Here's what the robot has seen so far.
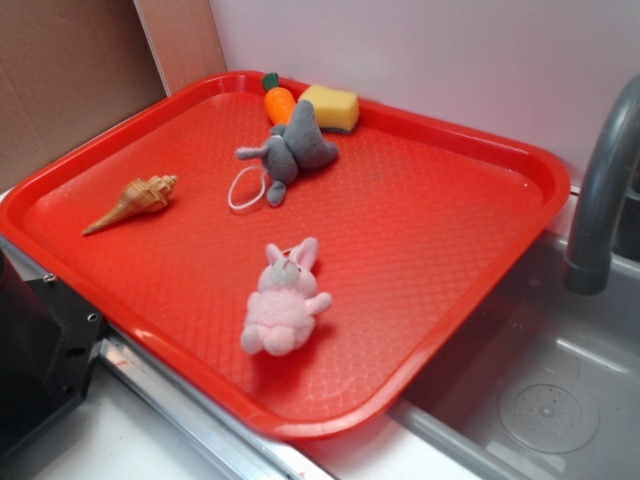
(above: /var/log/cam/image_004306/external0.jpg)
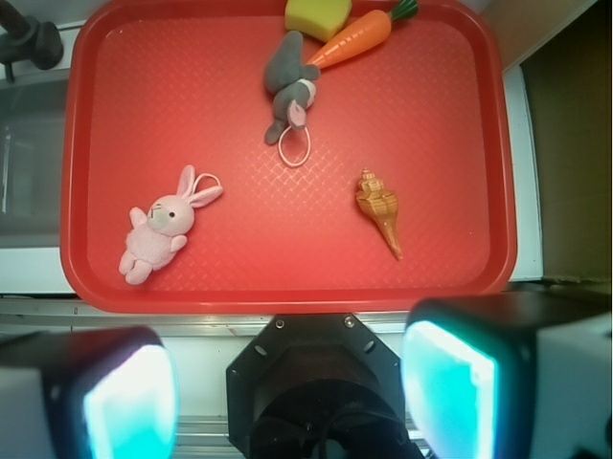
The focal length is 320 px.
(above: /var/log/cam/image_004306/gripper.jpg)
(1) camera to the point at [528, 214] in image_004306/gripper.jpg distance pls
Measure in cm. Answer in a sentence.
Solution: The point at [528, 214] in image_004306/gripper.jpg has a depth from the camera of 29.4 cm.
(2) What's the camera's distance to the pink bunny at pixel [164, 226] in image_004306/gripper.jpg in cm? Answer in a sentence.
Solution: Relative to the camera, the pink bunny at pixel [164, 226] in image_004306/gripper.jpg sits at a depth of 25.2 cm.
